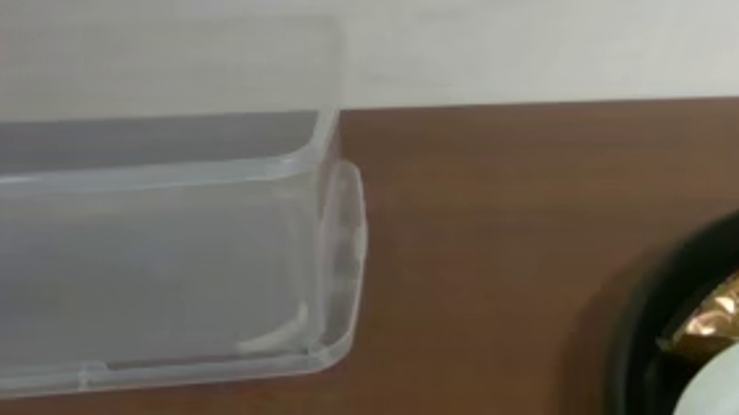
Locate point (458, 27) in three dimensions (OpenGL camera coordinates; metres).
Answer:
(0.063, 0.127, -0.597)

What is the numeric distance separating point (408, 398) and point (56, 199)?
164 mm

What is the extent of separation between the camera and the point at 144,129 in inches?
24.92

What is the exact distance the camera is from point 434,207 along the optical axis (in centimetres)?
50.1

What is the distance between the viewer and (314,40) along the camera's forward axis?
24.01 inches

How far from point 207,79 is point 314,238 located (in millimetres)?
291

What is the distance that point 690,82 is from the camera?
603 millimetres

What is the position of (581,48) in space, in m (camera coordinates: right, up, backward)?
(0.152, 0.114, -0.597)

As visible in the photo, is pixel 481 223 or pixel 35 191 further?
pixel 481 223

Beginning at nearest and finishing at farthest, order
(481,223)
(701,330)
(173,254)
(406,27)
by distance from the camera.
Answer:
(701,330), (173,254), (481,223), (406,27)

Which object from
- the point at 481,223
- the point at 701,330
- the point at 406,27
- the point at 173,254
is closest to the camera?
the point at 701,330

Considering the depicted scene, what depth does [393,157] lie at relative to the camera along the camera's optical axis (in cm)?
55.9

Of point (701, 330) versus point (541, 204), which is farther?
point (541, 204)

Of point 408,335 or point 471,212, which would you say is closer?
point 408,335

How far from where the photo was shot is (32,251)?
1.266 feet

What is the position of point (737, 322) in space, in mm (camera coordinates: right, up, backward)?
(155, -48, -341)

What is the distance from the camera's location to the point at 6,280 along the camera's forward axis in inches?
15.48

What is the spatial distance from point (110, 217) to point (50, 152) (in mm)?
275

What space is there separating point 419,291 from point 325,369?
0.231ft

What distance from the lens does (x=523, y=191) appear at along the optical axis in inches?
20.03

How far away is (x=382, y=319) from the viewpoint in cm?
41.3

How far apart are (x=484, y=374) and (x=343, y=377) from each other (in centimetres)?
6.2

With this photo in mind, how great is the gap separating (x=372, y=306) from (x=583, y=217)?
139 mm
